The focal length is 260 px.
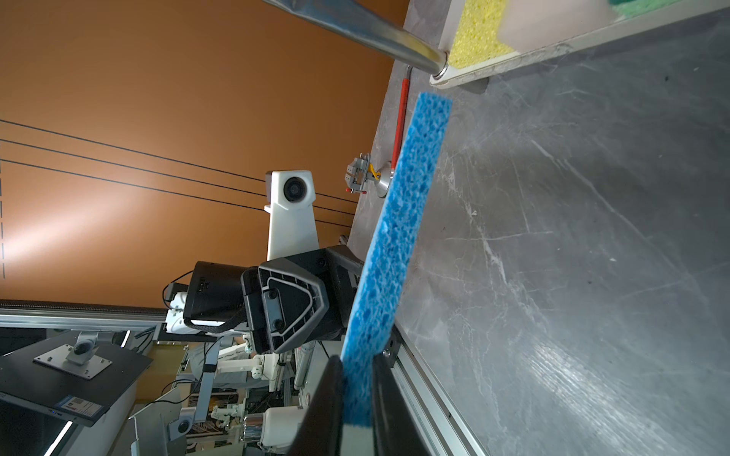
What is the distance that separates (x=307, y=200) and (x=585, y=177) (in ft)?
0.78

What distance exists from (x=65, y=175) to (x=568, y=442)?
92.1 cm

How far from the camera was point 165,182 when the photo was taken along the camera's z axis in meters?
0.61

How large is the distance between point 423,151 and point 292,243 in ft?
0.53

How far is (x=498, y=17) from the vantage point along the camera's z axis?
0.737 ft

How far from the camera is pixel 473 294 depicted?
0.29 meters

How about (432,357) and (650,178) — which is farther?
(432,357)

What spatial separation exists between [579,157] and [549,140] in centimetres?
3.4

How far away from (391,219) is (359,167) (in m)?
0.44

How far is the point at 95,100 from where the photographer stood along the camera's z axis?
0.54 m

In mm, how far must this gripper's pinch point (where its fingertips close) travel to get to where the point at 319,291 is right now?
75

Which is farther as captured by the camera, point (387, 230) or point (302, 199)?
point (302, 199)

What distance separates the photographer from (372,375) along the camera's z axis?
85mm

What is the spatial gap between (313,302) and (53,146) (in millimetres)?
752

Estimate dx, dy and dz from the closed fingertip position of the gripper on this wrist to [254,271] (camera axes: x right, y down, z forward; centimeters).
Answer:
(-9.1, -1.1, 13.0)

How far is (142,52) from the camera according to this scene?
53.8 centimetres

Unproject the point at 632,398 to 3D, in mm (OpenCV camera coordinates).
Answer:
(179, 107, 166)

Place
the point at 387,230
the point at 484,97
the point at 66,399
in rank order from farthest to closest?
the point at 66,399 → the point at 484,97 → the point at 387,230

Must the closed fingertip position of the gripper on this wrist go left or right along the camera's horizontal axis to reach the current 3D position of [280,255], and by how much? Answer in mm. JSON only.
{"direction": "left", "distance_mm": 70}

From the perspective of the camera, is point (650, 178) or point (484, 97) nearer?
point (650, 178)

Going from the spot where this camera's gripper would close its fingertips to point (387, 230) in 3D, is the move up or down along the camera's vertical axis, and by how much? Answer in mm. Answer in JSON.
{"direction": "up", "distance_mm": 48}

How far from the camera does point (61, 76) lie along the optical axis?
20.39 inches

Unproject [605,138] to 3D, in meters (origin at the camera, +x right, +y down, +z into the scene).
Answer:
(0.198, -0.063, 0.203)

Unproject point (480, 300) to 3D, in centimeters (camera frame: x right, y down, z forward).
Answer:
(13.8, 8.1, 28.6)

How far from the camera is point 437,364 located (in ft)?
1.08

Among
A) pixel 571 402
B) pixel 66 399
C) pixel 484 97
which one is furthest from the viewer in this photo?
pixel 66 399

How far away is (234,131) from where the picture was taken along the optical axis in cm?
62.1
